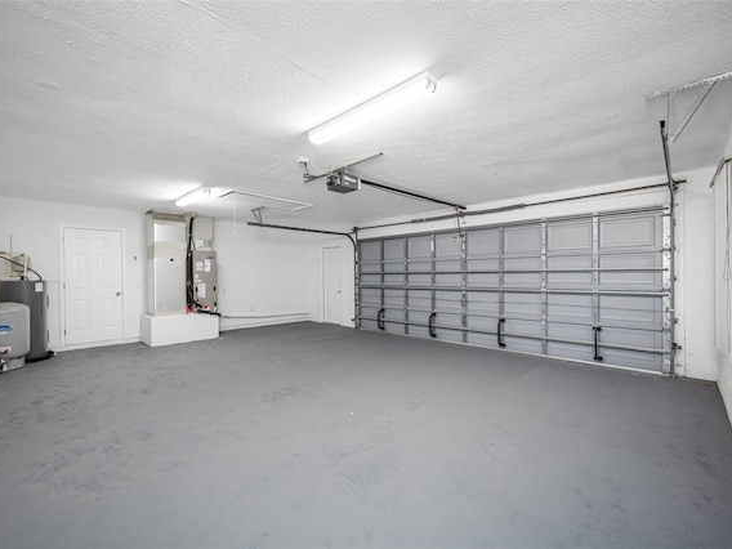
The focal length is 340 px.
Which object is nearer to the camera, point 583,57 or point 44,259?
point 583,57

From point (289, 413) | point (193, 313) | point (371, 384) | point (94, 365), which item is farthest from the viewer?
point (193, 313)

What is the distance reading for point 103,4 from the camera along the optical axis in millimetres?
1562

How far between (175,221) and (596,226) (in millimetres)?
7394

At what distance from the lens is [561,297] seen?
532 cm

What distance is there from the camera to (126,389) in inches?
150

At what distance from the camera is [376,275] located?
8010 mm

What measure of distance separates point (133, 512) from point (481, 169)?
4482 millimetres

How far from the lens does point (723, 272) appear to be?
3254mm

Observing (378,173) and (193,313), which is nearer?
(378,173)

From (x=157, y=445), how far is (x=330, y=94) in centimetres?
292

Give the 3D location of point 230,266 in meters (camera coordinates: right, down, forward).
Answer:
(-3.25, -0.20, 8.01)

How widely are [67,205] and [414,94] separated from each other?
6551 mm

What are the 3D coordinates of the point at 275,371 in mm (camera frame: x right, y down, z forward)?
(-1228, 1317, 4526)

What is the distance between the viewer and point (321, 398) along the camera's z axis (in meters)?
3.52

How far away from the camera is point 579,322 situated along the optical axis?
202 inches

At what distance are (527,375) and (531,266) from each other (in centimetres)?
203

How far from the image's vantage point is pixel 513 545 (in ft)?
5.35

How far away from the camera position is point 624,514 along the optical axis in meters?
1.84

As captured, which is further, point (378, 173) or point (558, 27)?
point (378, 173)

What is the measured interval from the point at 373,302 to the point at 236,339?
10.4ft

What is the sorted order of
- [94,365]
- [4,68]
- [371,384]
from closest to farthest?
[4,68]
[371,384]
[94,365]

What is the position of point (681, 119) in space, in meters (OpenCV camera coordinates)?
(2.64, -1.30, 2.82)
